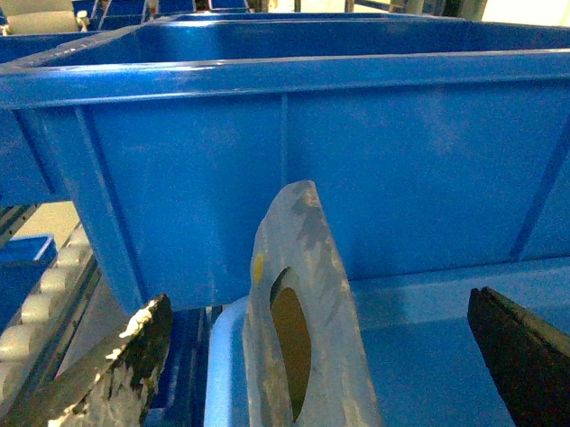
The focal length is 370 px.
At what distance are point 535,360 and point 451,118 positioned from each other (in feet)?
0.561

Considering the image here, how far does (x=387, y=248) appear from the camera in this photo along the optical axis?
265 millimetres

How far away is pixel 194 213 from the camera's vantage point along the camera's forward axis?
22.5 centimetres

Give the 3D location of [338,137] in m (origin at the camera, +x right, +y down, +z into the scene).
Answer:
(0.031, -0.044, 0.210)

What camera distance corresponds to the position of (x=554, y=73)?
0.203 meters

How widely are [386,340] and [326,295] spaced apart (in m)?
0.202

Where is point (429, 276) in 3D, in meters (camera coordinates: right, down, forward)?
(0.112, 0.049, 0.279)

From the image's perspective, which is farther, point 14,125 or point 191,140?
point 14,125

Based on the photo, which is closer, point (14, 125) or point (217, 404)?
point (217, 404)

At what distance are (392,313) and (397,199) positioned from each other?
0.305ft

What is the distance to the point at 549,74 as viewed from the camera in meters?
0.203

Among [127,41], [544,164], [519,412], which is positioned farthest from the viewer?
[127,41]

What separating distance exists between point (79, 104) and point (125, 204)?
63mm

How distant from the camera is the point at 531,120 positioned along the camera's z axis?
22.6 cm

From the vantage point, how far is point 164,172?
208mm

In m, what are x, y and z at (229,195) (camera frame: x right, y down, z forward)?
(-0.034, -0.011, 0.221)

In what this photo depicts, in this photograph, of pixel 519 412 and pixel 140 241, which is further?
pixel 140 241

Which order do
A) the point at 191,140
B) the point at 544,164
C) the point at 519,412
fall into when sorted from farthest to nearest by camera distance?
the point at 544,164 → the point at 191,140 → the point at 519,412

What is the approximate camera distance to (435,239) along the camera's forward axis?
268mm

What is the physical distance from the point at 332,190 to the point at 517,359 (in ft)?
0.520

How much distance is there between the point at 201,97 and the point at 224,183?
51 millimetres

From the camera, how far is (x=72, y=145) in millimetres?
191

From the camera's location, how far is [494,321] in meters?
0.091
